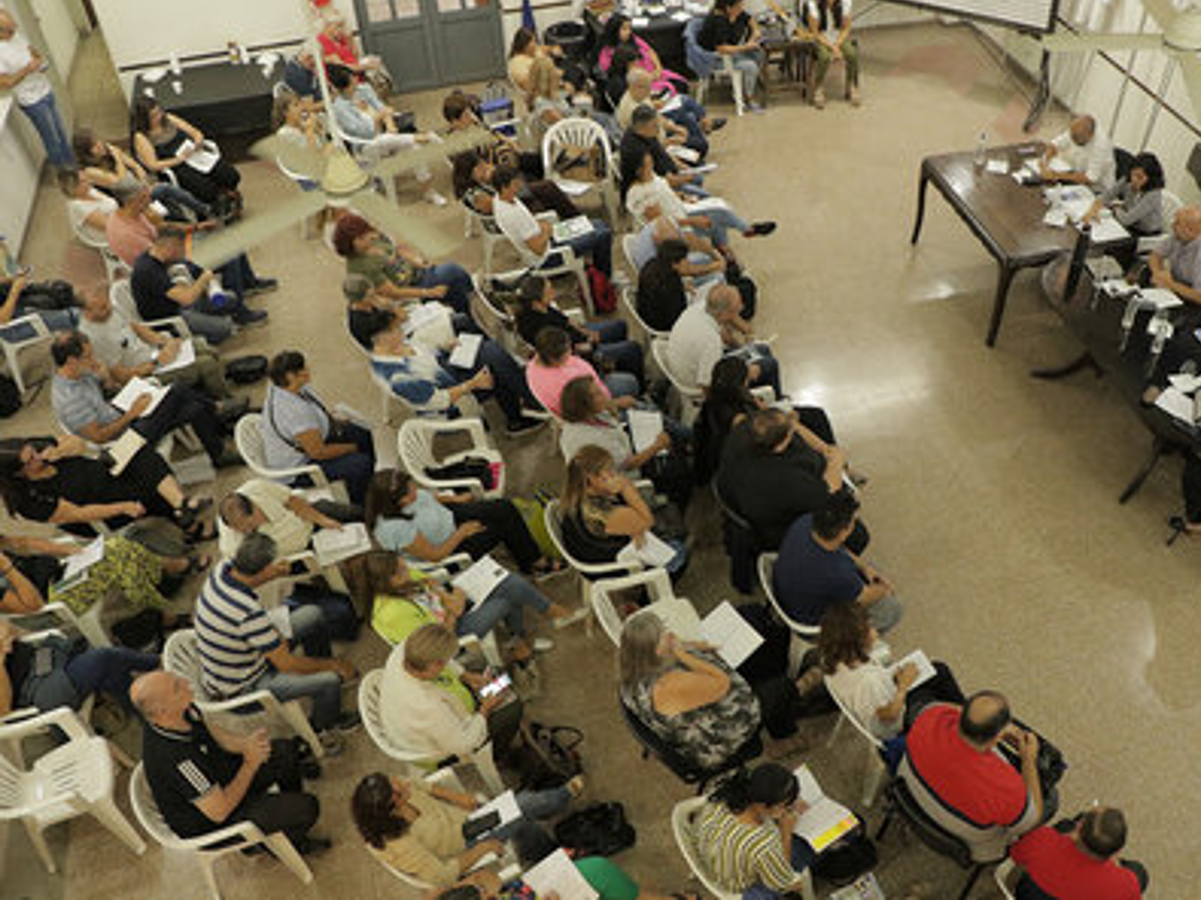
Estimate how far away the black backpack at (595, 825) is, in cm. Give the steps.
Edge pixels: (553, 830), (636, 830)
Actual span: about 35.3 cm
Apparent span = 636 - 553 = 83 px
Focal length: about 1010 px
Distance = focal length * actual span / apparent span = 1010 * 35.3 / 83 = 429.6 cm
